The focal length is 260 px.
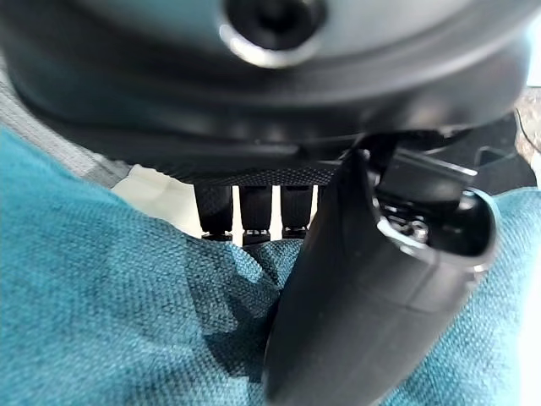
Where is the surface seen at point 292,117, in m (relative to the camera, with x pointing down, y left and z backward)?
(-0.018, -0.002, -0.049)

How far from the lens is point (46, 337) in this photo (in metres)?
0.076

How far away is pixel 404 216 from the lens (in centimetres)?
6.3

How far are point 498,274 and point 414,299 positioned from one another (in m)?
0.066

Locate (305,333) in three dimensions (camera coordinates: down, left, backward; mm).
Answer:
(31, -6, -65)

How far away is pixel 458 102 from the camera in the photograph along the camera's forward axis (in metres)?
0.048

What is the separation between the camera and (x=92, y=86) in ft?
0.154

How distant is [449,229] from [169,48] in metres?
0.068

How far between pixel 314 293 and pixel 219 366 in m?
0.037

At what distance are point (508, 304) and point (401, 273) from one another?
7.0 cm

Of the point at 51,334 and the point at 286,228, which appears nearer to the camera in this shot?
the point at 51,334

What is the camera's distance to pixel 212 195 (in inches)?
4.73

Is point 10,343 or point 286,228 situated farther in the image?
point 286,228

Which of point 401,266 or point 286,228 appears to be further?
point 286,228

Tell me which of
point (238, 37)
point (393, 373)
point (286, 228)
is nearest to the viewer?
point (238, 37)

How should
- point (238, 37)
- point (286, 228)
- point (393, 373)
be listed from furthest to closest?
point (286, 228), point (393, 373), point (238, 37)

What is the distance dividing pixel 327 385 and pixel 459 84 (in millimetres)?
73

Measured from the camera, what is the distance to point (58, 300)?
0.082m

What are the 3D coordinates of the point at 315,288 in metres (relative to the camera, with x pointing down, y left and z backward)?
(0.018, -0.008, -0.063)

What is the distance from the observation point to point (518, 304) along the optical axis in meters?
0.089

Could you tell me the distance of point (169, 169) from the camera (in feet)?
0.246

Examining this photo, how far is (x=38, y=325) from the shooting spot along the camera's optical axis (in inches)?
3.06

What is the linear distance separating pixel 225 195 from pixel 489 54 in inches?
4.11
